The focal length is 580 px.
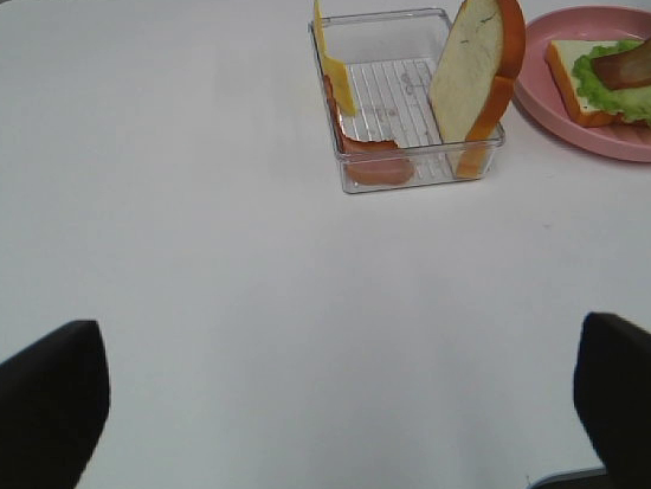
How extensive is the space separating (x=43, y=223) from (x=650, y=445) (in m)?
0.458

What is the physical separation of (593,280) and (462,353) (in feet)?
0.389

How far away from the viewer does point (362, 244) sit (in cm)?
44.7

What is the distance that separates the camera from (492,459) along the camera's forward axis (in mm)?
354

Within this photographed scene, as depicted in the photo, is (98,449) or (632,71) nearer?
(98,449)

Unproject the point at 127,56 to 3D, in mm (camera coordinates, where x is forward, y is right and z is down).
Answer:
(590, -201, -191)

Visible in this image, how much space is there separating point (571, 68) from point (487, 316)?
0.893 ft

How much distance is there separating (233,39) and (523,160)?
0.322 metres

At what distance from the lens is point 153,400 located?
378mm

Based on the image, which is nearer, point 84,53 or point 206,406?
point 206,406

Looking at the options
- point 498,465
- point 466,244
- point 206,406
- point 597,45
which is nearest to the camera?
point 498,465

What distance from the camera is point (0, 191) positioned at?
484 mm

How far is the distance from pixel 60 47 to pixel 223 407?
430 mm

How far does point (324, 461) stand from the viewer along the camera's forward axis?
0.354 m

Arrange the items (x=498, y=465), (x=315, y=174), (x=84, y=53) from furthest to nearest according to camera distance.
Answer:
(x=84, y=53), (x=315, y=174), (x=498, y=465)

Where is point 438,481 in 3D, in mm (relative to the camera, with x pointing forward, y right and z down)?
(347, 65, 135)

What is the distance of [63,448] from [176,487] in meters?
0.265

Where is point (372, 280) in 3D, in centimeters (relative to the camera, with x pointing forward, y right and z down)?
(42.9, 3.4, 2.6)

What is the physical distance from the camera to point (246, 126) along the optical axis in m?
0.528

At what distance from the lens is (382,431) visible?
36.4 centimetres

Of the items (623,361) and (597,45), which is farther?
(597,45)

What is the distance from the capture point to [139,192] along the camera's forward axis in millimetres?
482

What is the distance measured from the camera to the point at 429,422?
0.367 metres
